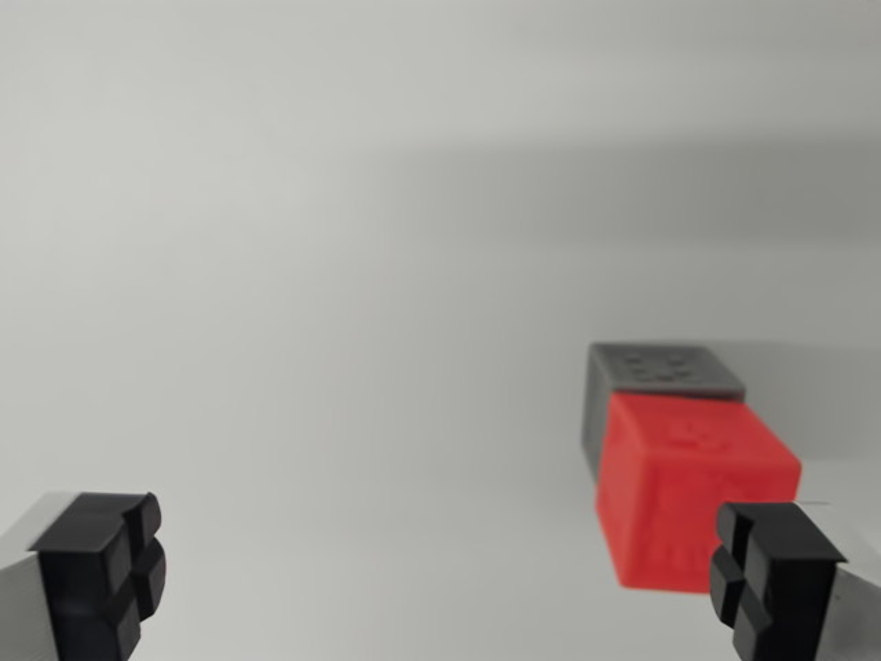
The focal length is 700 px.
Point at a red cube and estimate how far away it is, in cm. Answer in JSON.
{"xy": [680, 455], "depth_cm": 23.8}
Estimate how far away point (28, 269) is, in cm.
32.8
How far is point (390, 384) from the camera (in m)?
0.341
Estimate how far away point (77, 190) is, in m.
0.317
